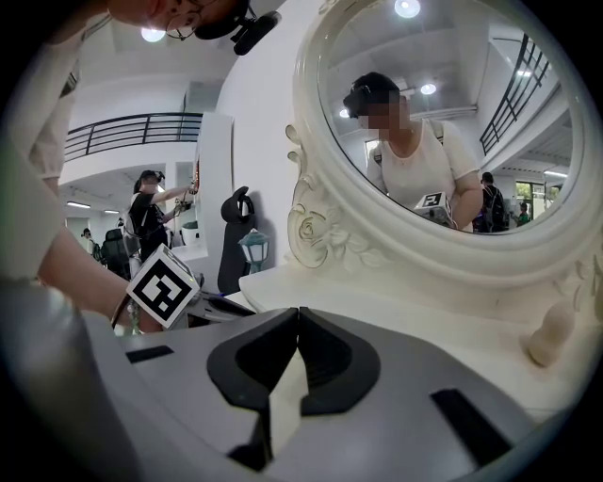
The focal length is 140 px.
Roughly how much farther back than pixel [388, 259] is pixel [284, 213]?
341 millimetres
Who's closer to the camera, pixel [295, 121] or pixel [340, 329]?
pixel [340, 329]
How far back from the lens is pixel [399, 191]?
192 millimetres
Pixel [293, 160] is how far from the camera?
286 millimetres
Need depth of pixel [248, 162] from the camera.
763 millimetres
